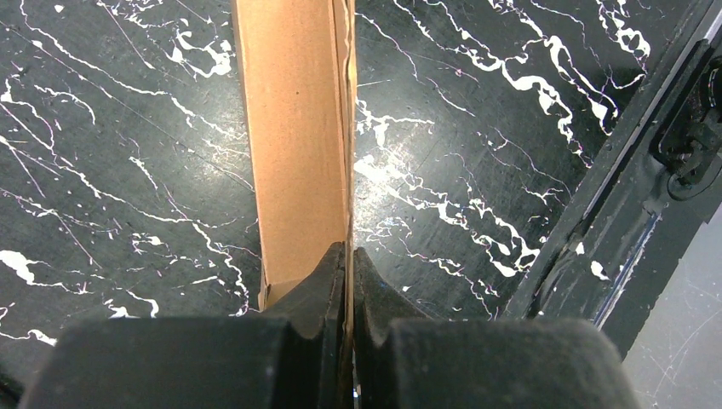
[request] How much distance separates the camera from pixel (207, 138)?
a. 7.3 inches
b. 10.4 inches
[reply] b
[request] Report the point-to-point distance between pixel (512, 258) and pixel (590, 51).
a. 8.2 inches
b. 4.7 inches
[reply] a
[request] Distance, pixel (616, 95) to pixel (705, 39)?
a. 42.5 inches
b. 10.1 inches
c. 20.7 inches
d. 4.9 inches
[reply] d
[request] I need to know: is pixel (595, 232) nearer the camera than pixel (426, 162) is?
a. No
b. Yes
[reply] a
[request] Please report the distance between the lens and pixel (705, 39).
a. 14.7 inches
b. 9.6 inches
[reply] a
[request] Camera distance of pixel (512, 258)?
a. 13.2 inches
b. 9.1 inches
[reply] a
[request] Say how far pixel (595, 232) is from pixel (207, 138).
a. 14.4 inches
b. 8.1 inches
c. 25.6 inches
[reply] a
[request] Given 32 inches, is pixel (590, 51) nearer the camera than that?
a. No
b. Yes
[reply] b
